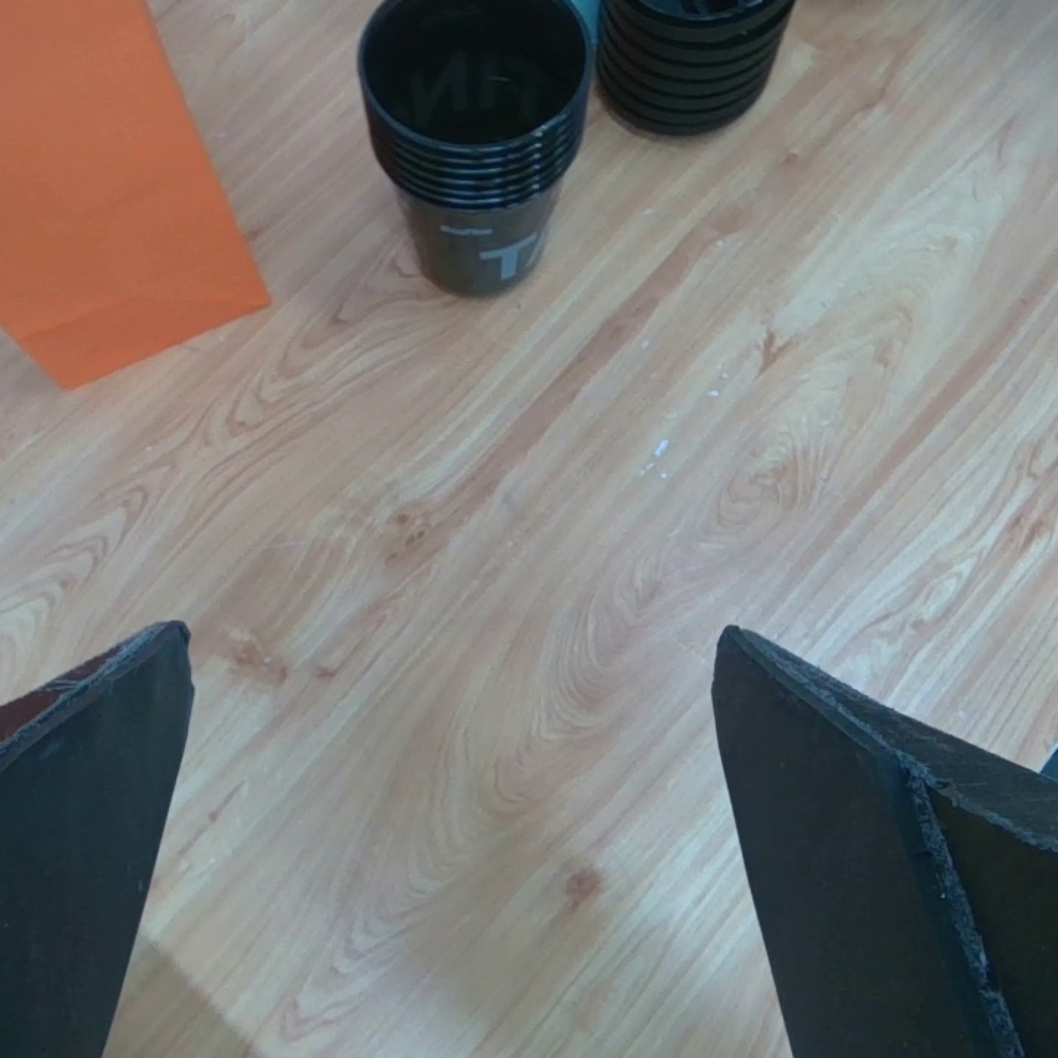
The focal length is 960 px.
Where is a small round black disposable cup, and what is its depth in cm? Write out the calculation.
Pixel: (476, 68)
Edge pixels: (372, 147), (579, 147)
Size in the image = 579 - 372 = 207 px
Actual size ≈ 8.2 cm
Distance = focal length * actual size / size in the image = 960 * 8.2 / 207 = 38.0 cm
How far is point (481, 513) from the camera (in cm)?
44.3
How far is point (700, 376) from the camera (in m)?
0.458
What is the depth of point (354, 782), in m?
0.410
